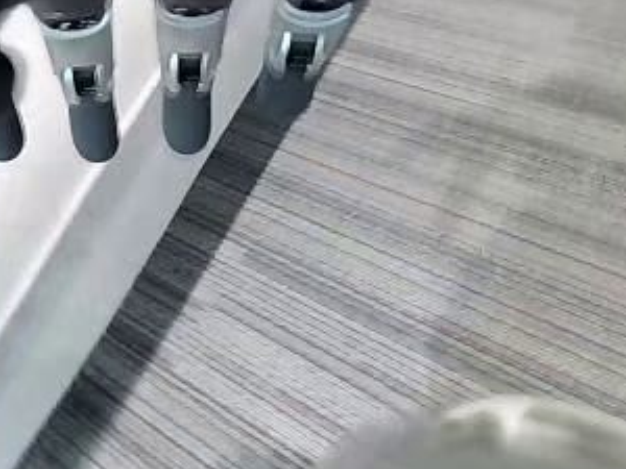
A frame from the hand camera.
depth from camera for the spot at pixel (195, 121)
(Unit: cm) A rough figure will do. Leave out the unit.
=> 26
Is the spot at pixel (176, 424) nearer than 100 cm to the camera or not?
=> yes
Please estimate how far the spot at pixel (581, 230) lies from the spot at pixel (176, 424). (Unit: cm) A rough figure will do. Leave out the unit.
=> 42
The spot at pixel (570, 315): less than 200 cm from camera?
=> yes
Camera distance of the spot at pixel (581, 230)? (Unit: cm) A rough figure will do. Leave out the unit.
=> 67
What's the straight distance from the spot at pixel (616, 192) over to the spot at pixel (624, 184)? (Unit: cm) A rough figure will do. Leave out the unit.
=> 1
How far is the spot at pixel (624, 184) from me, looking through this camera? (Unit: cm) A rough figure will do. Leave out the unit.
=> 67
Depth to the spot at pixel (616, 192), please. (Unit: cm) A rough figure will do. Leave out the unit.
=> 67
